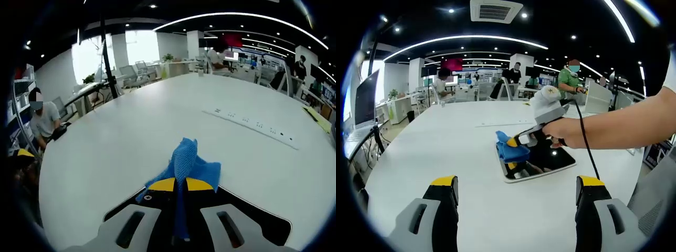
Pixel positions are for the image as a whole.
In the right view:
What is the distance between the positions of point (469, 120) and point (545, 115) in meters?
0.453

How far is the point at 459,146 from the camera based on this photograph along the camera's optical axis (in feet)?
1.151

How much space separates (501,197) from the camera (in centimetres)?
20.1

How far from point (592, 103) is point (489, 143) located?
1.205m

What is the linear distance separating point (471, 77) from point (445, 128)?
20.789 ft

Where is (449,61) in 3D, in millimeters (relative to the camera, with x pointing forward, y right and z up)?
(2101, -1624, 1692)

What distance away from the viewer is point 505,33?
10.112 ft

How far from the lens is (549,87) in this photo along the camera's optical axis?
0.219m

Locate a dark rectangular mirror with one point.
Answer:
(549, 160)

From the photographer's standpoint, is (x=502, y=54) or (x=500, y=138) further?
(x=502, y=54)

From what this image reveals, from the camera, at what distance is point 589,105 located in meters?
1.016

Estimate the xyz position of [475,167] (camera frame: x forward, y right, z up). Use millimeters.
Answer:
(273, -104, -105)

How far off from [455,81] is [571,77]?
8.817ft

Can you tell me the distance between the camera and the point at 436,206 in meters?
0.047

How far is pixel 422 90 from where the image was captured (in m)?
2.738

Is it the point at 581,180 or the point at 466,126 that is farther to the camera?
the point at 466,126

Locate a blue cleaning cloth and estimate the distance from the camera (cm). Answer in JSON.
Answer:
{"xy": [509, 148], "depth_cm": 31.6}

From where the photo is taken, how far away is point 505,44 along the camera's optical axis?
13.872ft

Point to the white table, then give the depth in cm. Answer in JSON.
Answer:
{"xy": [445, 152], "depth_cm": 30.9}

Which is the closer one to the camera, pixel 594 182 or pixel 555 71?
pixel 594 182
